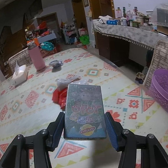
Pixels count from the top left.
required jaw opening for the flat grey-blue box located at [85, 110] (centimetres):
5.4
camera depth of the cluttered sideboard located at [129, 31] (centimetres):
82.6
the small crumpled wrapper located at [55, 64] vs the red wrapper located at [60, 96] nearer camera:
red wrapper
farthest of the flat grey-blue box located at [85, 110] and the pink bottle located at [36, 58]:
pink bottle
